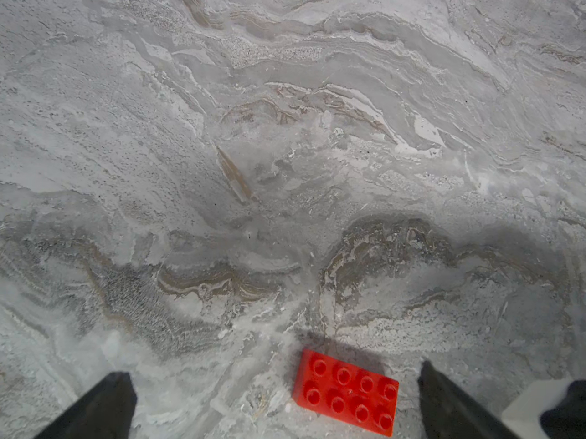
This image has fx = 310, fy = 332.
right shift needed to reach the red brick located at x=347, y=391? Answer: yes
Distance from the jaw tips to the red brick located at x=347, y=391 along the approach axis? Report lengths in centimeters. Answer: About 6.7 cm, forward only.
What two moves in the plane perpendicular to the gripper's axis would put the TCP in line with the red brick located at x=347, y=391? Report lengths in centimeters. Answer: You'd move 4.5 cm to the right and 9.5 cm down.
